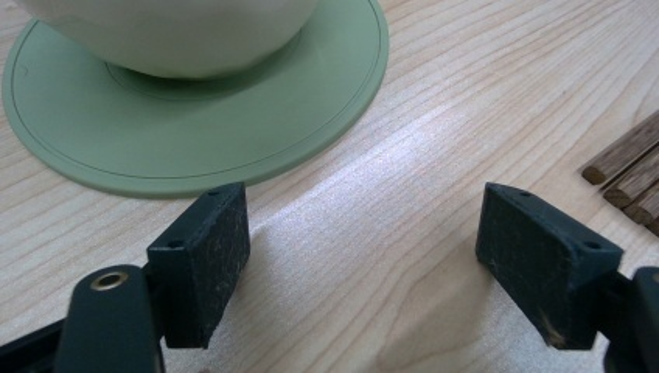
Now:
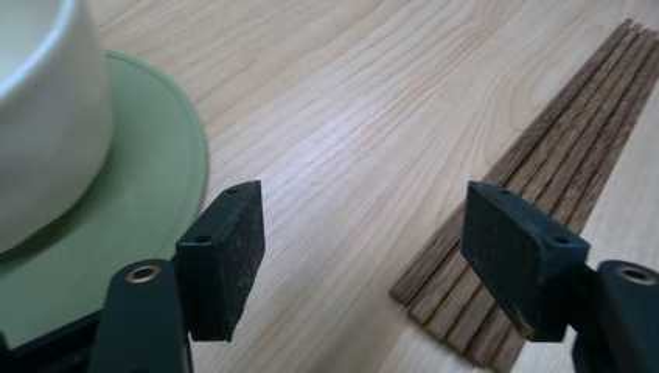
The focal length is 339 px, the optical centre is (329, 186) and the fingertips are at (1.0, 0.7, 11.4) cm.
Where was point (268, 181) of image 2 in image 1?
[446, 64]
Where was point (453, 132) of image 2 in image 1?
[648, 44]
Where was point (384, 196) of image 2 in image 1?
[569, 91]
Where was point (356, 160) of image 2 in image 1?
[537, 58]
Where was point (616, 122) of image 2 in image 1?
out of view
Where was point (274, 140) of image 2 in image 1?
[450, 32]
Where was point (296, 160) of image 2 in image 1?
[473, 51]
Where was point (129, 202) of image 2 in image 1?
[320, 60]
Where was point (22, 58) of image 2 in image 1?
out of view
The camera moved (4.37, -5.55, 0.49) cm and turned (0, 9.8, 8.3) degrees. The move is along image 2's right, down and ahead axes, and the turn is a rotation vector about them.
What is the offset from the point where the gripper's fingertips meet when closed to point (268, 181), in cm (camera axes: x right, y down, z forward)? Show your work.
Match in image 1: (446, 64)
Lens distortion: small
With the camera's turn undone = (446, 64) rotated by (0, -9.8, -8.3) degrees = (367, 58)
Disparity in y = 58 - 181 = -123 px
Pixels from centre = 58 - 186 = -128 px
Depth = (focal length × move down - pixels from centre × move ahead) / disparity = (339 × (-5.55) - (-128) × 0.49) / (-123) = (-1881.45 - (-62.72)) / (-123) = -1818.73 / (-123) = 14.8 cm
Right of the camera = (x - centre x) × depth / focal length = (268 - 329) × 14.8 / 339 = -2.7 cm
Down from the camera = (y - centre y) × depth / focal length = (181 - 186) × 14.8 / 339 = -0.2 cm
Offset = (right, down, depth) - fingertips = (-2.7, -0.2, 14.8) - (1.0, 0.7, 11.4) = (-3.7, -0.9, 3.4) cm
Would the fingertips close on that exact spot? no
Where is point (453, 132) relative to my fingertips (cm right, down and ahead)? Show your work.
Match in image 1: (648, 44)
Lens distortion: small
With the camera's turn undone = (648, 44) rotated by (0, -9.8, -8.3) degrees = (534, 26)
Disparity in y = 26 - 132 = -106 px
Pixels from centre = 26 - 186 = -160 px
Depth = (focal length × move down - pixels from centre × move ahead) / disparity = (339 × (-5.55) - (-160) × 0.49) / (-106) = (-1881.45 - (-78.4)) / (-106) = -1803.05 / (-106) = 17.0 cm
Right of the camera = (x - centre x) × depth / focal length = (453 - 329) × 17.0 / 339 = 6.2 cm
Down from the camera = (y - centre y) × depth / focal length = (132 - 186) × 17.0 / 339 = -2.7 cm
Offset = (right, down, depth) - fingertips = (6.2, -2.7, 17.0) - (1.0, 0.7, 11.4) = (5.2, -3.4, 5.6) cm
Would the fingertips close on that exact spot? no
